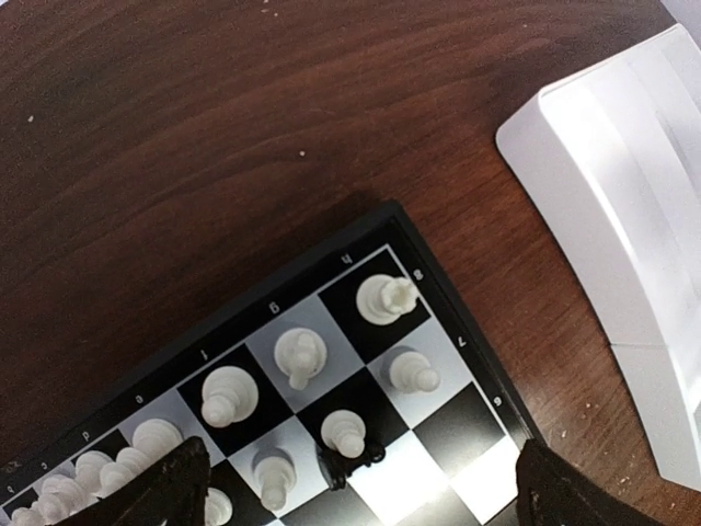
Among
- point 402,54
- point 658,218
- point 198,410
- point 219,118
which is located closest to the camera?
point 198,410

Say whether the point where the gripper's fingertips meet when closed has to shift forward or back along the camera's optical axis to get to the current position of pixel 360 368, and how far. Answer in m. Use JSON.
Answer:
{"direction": "forward", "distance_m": 0.038}

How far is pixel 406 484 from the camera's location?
12.9cm

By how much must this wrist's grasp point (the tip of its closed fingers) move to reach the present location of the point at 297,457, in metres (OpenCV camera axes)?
(-0.024, 0.014, 0.030)

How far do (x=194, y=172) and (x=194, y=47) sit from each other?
72 mm

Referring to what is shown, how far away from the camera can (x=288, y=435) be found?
0.124 meters

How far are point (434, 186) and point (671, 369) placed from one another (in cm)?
15.3

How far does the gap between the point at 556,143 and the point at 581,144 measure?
6.8 centimetres

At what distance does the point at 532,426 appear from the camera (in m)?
0.144

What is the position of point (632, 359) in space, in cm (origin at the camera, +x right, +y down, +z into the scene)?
(14.8, 4.7, 16.0)

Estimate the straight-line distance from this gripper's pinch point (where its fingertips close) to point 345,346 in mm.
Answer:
47

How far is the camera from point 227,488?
11.7 centimetres

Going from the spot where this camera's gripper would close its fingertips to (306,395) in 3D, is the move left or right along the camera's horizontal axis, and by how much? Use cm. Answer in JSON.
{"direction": "left", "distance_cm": 2.1}

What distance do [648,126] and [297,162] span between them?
21.3cm

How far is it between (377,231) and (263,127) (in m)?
0.071

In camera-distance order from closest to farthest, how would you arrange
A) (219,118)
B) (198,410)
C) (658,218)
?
(198,410)
(219,118)
(658,218)

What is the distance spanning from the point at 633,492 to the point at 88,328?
326 mm

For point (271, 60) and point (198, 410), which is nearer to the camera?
point (198, 410)

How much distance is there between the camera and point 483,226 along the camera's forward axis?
0.545 feet

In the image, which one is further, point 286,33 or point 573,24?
point 573,24

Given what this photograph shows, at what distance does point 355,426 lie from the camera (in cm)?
12.3

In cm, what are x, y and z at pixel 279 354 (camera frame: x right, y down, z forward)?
(-2.7, 2.7, 12.0)

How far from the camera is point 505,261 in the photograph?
0.546 feet

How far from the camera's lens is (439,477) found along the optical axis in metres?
0.132

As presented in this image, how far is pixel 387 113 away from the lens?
164mm

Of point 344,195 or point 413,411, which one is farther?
point 344,195

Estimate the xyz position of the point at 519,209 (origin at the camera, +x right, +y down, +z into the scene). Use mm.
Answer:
(80, -32, 171)
